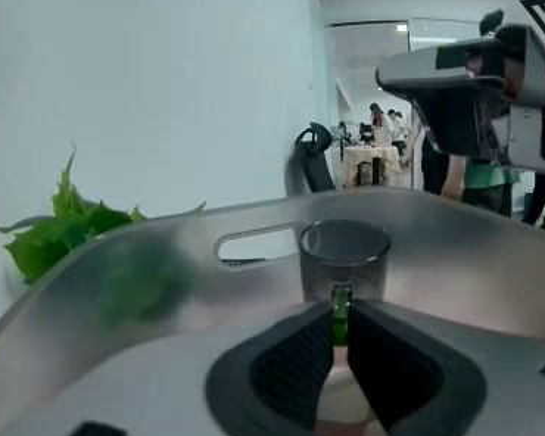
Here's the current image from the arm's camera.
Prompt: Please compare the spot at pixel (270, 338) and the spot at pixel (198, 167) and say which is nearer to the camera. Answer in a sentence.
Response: Of the spot at pixel (270, 338) and the spot at pixel (198, 167), the shallower in depth is the spot at pixel (270, 338).

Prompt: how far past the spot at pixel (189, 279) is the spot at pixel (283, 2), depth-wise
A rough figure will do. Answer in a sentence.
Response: The offset in depth of the spot at pixel (283, 2) relative to the spot at pixel (189, 279) is 702 mm.

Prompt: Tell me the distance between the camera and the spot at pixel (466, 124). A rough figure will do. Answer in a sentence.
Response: The spot at pixel (466, 124) is at a depth of 135 mm.

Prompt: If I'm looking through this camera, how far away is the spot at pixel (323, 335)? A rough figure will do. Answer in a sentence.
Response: The spot at pixel (323, 335) is at a depth of 91 mm.

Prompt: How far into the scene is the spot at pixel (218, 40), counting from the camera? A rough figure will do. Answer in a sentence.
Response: From the viewpoint of this photo, the spot at pixel (218, 40) is 528 mm away.

